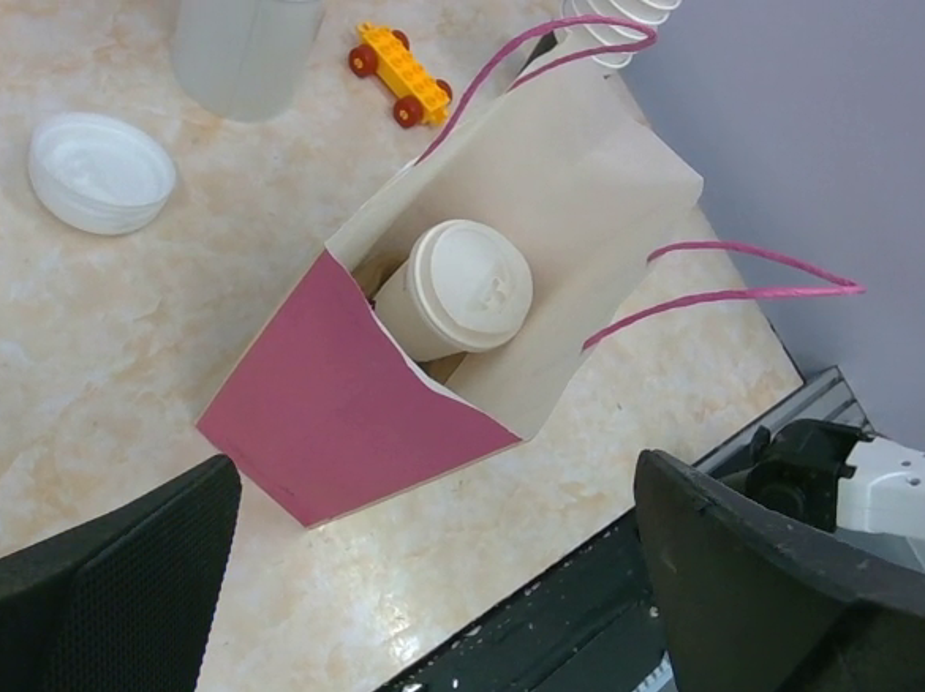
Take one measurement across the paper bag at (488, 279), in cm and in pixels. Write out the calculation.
True size ~ 32.6 cm
Edge pixels: (272, 496), (644, 124)
Apparent size = sqrt((644 - 272)**2 + (496 - 124)**2) = 526 px
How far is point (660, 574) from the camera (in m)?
0.131
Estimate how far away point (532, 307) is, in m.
0.480
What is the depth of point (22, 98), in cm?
49.8
